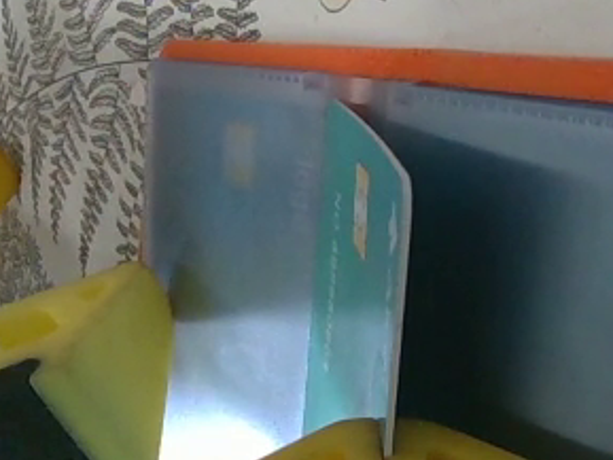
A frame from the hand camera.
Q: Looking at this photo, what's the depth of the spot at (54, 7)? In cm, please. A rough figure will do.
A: 21
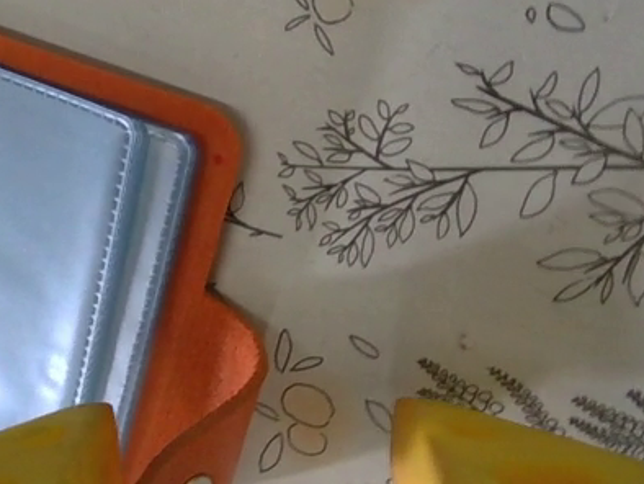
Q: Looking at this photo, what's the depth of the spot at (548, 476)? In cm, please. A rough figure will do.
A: 8
